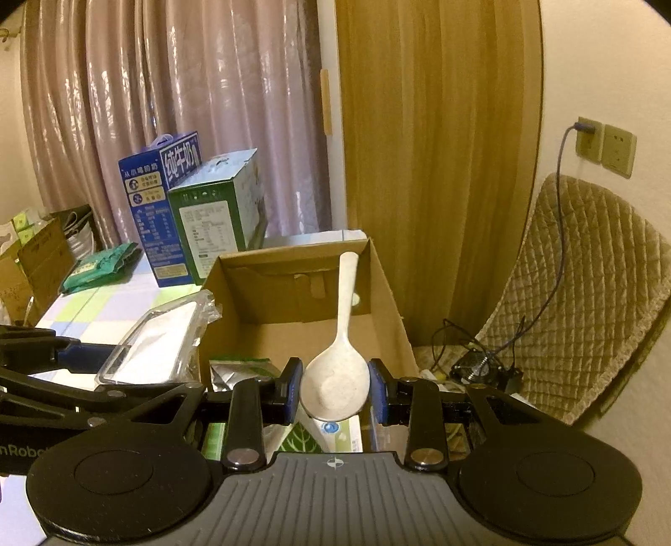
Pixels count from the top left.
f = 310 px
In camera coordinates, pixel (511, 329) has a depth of 709 mm.
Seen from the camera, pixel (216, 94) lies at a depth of 1178 mm.
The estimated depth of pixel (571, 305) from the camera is 504 mm.
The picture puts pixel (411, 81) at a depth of 534 mm.
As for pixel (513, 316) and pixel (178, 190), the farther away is pixel (513, 316).
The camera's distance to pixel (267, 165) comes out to 1377 mm.
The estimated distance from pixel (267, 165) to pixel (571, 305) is 1331 mm.
